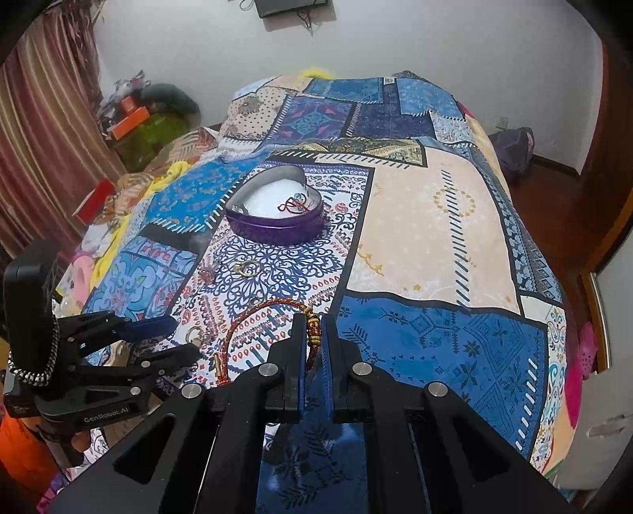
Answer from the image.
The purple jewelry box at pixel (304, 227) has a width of 9.6 cm.
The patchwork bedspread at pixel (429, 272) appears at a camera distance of 19.1 cm.
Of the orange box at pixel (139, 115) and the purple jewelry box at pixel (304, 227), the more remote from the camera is the orange box.
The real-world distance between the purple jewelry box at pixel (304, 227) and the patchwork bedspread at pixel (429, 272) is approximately 12.0 cm.
